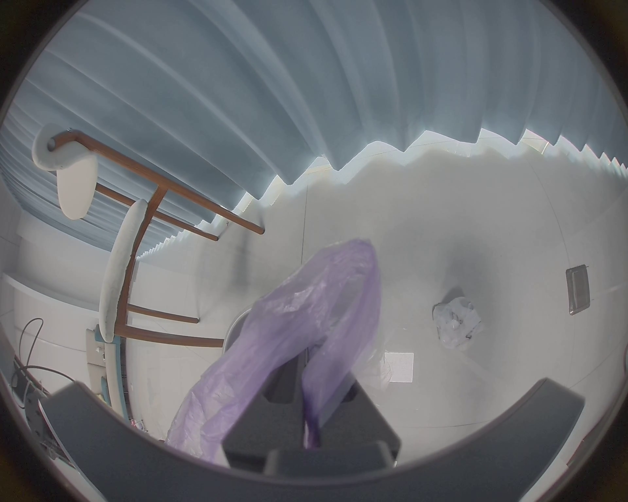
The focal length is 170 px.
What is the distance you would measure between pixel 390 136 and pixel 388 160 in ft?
0.275

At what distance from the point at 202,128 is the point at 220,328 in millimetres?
748

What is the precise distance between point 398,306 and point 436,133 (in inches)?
22.08

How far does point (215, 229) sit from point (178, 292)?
0.502m

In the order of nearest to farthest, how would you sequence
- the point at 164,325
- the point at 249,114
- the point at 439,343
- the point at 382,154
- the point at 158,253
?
1. the point at 439,343
2. the point at 249,114
3. the point at 382,154
4. the point at 164,325
5. the point at 158,253

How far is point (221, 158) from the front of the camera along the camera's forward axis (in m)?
0.501

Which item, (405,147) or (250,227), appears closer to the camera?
(405,147)

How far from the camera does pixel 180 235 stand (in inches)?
45.59

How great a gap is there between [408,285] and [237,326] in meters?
0.376

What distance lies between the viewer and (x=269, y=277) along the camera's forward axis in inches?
22.73

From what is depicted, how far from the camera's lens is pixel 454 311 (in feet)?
0.869

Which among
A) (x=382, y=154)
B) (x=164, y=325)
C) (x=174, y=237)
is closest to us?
(x=382, y=154)

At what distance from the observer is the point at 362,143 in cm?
49.9

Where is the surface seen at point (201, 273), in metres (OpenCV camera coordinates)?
(-0.605, 0.112, 0.812)

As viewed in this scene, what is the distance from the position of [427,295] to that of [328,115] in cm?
52.0

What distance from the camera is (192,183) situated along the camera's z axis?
60.2 centimetres

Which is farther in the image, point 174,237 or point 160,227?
point 174,237

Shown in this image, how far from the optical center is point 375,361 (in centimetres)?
34.4

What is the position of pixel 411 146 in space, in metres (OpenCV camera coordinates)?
(0.336, -0.362, 0.468)

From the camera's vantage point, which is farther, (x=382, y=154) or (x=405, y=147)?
(x=382, y=154)

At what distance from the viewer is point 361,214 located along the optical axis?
48.7 centimetres

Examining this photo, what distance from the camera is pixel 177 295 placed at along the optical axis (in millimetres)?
898

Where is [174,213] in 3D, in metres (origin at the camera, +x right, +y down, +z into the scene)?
(-0.772, -0.217, 0.758)
